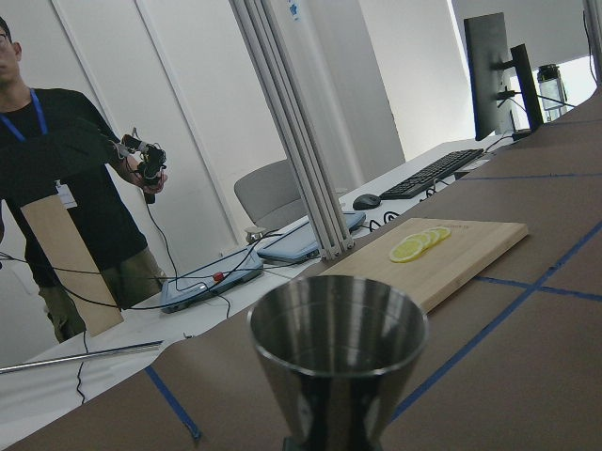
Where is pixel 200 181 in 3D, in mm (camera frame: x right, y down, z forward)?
(-600, -276, 2609)

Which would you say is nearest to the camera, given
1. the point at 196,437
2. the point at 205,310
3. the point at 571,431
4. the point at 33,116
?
the point at 571,431

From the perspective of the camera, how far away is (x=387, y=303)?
0.200m

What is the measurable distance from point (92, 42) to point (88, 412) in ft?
7.263

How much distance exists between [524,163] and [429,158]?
2.734 ft

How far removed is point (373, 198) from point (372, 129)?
4.501ft

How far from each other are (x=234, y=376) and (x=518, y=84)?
1223 mm

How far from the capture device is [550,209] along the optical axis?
71.0cm

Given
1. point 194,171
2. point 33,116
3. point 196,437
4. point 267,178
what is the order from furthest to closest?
point 194,171
point 267,178
point 33,116
point 196,437

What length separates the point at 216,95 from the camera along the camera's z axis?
263.4 cm

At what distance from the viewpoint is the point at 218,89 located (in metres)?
2.640

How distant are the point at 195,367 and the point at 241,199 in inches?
67.29

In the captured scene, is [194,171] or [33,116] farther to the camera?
[194,171]

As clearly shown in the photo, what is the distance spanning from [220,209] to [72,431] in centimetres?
215.4

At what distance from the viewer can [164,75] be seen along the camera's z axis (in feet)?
8.101

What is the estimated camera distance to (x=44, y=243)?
43.34 inches

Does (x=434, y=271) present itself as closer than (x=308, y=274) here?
Yes

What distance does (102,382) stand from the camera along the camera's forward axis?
899 mm

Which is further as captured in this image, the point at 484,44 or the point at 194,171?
the point at 194,171

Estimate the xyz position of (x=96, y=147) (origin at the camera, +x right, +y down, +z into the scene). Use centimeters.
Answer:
(-54.0, -21.3, 115.1)

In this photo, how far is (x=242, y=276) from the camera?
115.9cm

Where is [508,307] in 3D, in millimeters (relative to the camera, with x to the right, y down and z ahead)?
(240, 93, 507)

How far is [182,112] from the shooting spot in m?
2.533
